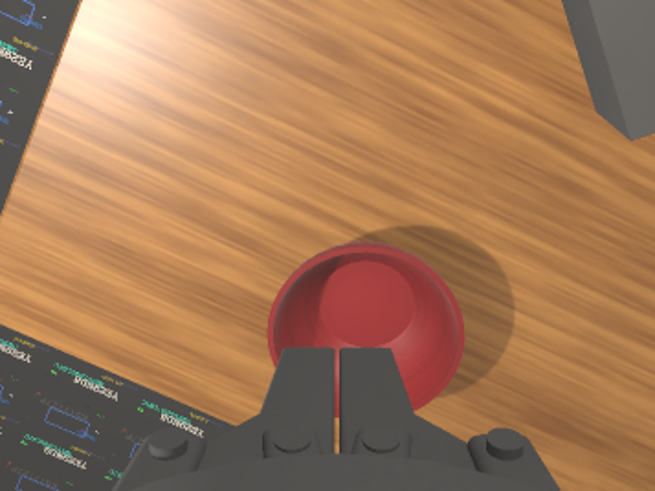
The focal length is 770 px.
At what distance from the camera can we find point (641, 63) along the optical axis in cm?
30.9

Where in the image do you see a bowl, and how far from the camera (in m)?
[373,314], 0.420 m

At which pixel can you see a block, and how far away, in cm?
[644,15], 30.2 cm

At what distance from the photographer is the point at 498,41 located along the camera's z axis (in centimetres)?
36.3

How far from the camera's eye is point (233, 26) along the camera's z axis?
368mm

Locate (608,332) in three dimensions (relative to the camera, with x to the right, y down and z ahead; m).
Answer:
(0.151, 0.046, 0.420)

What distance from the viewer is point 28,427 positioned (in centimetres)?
146.4

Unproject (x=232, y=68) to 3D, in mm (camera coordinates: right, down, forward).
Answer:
(-47, -88, 376)

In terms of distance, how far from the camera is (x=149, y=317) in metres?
0.43

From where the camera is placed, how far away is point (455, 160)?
38.8 cm

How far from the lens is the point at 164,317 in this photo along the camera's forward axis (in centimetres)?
43.3

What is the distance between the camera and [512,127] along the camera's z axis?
1.244ft

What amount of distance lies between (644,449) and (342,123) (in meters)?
0.25
